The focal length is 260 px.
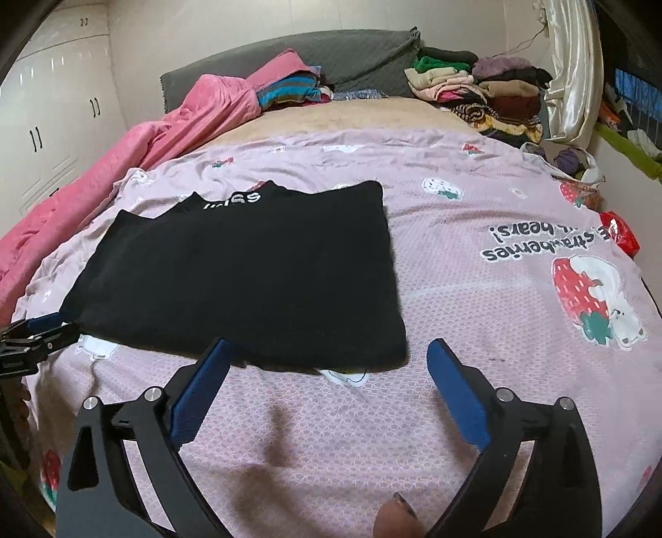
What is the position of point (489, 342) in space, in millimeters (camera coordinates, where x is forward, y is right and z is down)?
(151, 115, 50)

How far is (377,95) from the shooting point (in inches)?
55.57

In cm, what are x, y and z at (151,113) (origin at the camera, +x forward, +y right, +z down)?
(170.8, -179.2, -159.9)

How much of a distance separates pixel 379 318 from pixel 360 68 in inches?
77.61

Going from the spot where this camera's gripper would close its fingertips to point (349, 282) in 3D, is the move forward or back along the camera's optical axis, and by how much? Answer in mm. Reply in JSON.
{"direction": "forward", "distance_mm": 75}

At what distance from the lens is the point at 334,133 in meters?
0.55

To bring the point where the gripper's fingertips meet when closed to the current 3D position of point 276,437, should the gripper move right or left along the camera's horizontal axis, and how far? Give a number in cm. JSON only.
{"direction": "left", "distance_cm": 3.3}

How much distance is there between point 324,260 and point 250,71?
2046 millimetres

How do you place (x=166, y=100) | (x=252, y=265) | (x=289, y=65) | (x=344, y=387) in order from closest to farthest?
(x=344, y=387) < (x=252, y=265) < (x=289, y=65) < (x=166, y=100)

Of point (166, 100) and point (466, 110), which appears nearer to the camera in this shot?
point (466, 110)

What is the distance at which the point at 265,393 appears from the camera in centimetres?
14.9

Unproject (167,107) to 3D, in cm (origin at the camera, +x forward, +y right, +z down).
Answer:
(154.5, -142.4, -144.9)

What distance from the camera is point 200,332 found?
7.07 inches

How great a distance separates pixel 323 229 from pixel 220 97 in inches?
49.59

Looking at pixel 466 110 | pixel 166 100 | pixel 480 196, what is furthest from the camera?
pixel 166 100

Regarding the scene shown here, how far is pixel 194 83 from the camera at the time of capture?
1446mm

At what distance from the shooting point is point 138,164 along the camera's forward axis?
2.240 feet

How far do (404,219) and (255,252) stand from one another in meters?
0.17

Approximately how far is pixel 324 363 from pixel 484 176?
41.5 centimetres

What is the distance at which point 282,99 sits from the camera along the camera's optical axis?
4.286ft

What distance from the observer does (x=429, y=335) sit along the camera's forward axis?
6.54 inches

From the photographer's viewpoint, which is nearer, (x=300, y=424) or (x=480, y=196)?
(x=300, y=424)

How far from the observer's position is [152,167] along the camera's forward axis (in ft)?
2.35

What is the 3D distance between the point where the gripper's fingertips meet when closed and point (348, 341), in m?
0.04

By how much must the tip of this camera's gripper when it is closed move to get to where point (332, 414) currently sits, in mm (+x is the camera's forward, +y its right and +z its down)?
(7, 1, 49)

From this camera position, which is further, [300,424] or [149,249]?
[149,249]

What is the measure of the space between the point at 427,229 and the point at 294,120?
94.7 centimetres
